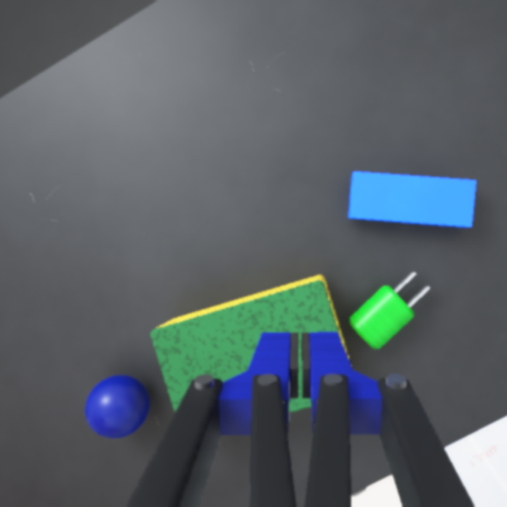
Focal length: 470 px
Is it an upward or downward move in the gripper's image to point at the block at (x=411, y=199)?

Up

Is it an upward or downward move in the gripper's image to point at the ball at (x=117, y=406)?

Down

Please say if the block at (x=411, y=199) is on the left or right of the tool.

Right

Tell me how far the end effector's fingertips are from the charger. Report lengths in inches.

6.3 inches

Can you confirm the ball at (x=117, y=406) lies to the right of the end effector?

No

